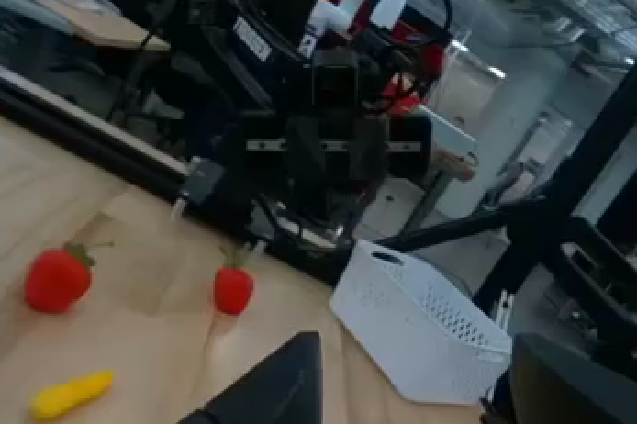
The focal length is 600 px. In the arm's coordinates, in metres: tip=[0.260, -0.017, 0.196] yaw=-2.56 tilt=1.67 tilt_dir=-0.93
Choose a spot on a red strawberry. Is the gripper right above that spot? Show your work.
Red strawberry: pixel (57, 285)
Spot straight below the gripper: below the image
Error right in the image ~ -0.156 m
Error up in the image ~ 0.292 m
Image right, in the arm's axes = (cos(yaw), sin(yaw)) = (cos(-2.56), sin(-2.56)) = (-0.836, -0.549)
Image up, in the arm's axes = (-sin(yaw), cos(yaw)) = (0.549, -0.836)
Move = error right * image right + error up * image up = -0.156 * (-0.836, -0.549) + 0.292 * (0.549, -0.836) = (0.291, -0.158) m
Target = tip + move = (0.260, -0.017) + (0.291, -0.158) = (0.551, -0.175) m
Length of the move = sqrt(0.291**2 + (-0.158)**2) = 0.331 m
Lined up (within 0.02 m)? 0.331 >= 0.02, so no
